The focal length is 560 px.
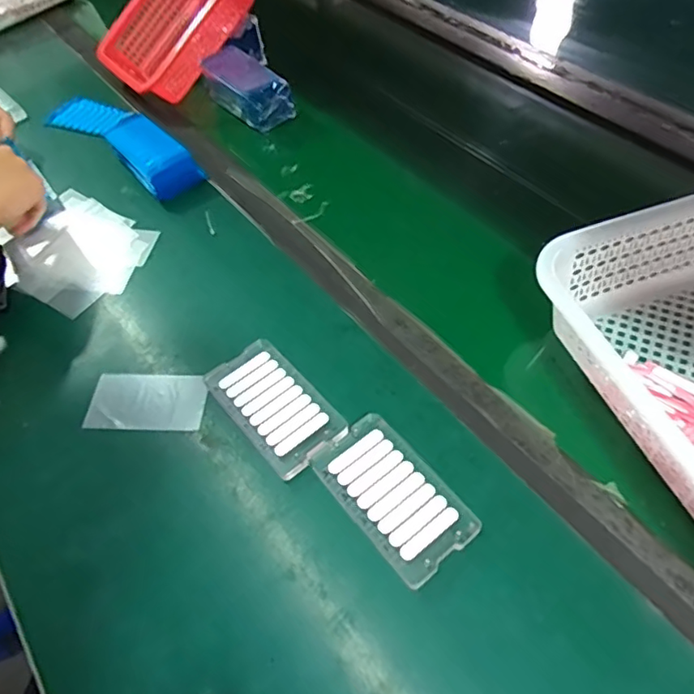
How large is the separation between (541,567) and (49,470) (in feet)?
1.27

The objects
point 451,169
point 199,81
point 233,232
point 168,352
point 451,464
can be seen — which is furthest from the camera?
point 199,81

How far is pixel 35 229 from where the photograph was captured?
0.62m

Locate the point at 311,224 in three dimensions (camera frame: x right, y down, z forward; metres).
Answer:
(-0.039, -0.134, 0.614)

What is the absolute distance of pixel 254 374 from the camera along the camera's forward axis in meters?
0.49

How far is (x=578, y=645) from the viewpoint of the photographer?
1.175 ft

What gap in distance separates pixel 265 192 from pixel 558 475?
0.44m

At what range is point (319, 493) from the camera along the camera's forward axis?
0.42 meters

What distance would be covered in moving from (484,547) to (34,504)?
34.7 cm

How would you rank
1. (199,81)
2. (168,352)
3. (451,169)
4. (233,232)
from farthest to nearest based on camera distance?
(199,81) > (451,169) > (233,232) > (168,352)

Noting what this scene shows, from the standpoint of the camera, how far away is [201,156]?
67.8cm

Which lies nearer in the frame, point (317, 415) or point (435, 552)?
point (435, 552)

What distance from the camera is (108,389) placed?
49.8 cm

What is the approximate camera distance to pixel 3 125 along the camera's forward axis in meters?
0.72

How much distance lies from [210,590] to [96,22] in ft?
3.93

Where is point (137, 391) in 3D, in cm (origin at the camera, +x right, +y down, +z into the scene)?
(-18.6, 4.0, 49.5)

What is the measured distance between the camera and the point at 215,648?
0.38 metres

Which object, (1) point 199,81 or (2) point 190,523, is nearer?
(2) point 190,523

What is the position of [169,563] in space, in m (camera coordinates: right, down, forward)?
(-0.129, 0.158, 0.406)

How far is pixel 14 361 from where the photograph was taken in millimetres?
530

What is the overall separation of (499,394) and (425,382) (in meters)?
0.06

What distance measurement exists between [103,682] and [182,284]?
13.80 inches
